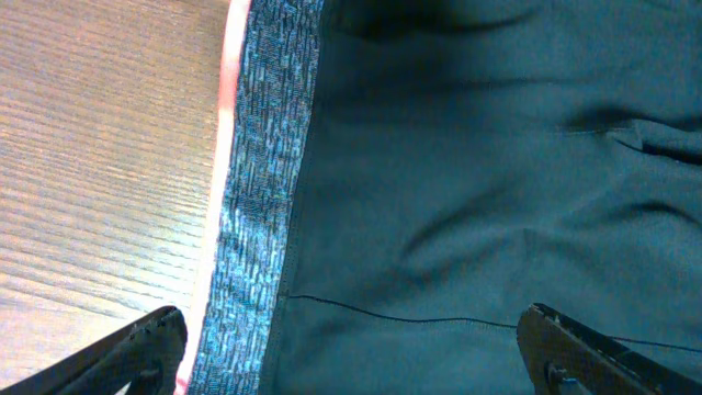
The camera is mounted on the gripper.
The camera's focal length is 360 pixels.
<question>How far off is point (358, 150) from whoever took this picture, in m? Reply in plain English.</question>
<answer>From the viewpoint of this photo, point (358, 150) is 0.202 m away.</answer>
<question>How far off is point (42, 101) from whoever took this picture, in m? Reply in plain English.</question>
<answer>From the viewpoint of this photo, point (42, 101) is 0.179 m away.</answer>
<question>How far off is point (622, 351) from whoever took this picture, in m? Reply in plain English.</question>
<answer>From the viewpoint of this photo, point (622, 351) is 0.065 m away.</answer>
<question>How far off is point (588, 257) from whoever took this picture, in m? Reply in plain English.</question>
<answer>From the viewpoint of this photo, point (588, 257) is 0.229 m away.</answer>
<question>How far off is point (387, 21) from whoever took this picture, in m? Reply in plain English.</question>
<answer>From the viewpoint of this photo, point (387, 21) is 0.198 m away.</answer>
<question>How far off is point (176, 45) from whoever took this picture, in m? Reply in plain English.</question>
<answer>From the viewpoint of this photo, point (176, 45) is 0.186 m away.</answer>
